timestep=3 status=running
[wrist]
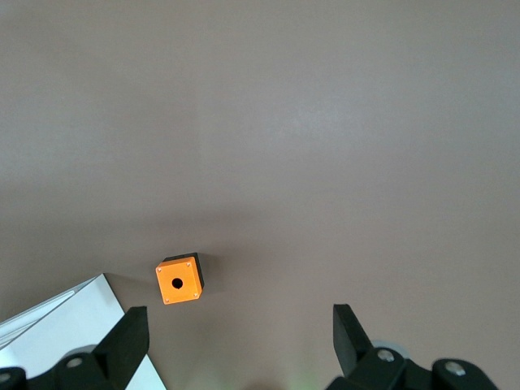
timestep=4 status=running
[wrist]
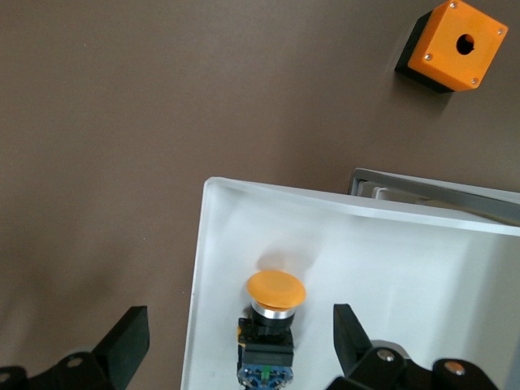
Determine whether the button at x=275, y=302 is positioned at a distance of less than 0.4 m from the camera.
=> yes
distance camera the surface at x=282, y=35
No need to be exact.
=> Somewhere near 0.39 m.
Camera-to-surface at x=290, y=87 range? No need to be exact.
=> The camera is 0.40 m from the surface at x=290, y=87.
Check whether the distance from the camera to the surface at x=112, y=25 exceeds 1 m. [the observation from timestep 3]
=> no
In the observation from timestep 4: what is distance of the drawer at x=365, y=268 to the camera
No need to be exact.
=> 0.22 m or so.
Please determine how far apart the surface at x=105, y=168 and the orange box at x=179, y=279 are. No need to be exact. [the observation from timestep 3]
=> Somewhere around 0.28 m.
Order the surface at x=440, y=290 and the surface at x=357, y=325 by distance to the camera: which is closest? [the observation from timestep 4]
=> The surface at x=357, y=325 is nearer.
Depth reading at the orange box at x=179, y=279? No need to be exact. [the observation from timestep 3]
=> Estimated at 0.61 m.
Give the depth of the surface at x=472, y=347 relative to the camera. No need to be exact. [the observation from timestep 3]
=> 0.69 m, roughly.
